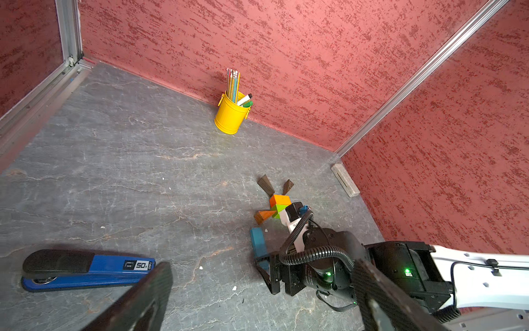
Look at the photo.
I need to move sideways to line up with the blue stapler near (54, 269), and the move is 262mm left.
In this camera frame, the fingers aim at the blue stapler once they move down.
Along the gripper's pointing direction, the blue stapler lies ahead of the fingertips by 90mm.
